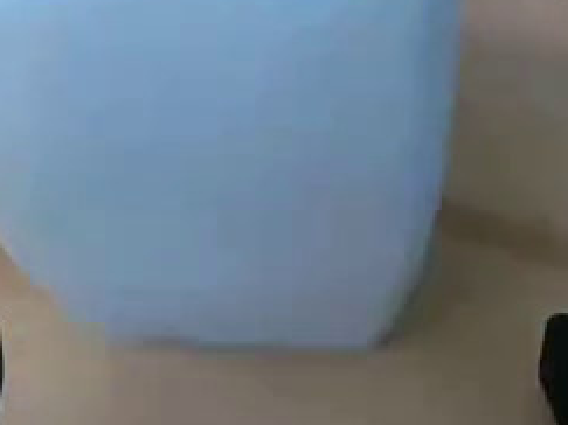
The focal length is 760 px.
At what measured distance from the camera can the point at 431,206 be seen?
4.16 inches

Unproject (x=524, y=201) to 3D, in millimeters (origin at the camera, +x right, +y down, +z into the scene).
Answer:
(45, -2, 149)

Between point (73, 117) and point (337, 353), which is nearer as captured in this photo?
point (73, 117)

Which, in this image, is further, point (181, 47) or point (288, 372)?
point (288, 372)

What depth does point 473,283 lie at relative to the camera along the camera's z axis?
134mm

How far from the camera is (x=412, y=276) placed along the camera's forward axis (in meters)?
0.114

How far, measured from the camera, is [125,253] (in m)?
0.112

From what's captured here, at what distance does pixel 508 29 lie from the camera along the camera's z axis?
0.200 metres

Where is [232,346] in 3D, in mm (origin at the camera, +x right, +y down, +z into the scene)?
(-9, 23, 128)

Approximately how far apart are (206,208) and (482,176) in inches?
2.86

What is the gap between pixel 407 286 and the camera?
0.115m

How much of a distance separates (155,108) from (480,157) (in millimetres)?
88

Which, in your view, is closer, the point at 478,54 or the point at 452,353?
the point at 452,353

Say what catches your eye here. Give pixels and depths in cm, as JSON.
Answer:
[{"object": "white pot", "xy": [181, 127], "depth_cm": 9.5}]

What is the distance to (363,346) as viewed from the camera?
12.5 centimetres

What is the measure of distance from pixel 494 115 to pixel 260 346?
80 mm

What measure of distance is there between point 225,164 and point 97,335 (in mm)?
50

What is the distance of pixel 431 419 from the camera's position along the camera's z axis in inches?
4.49
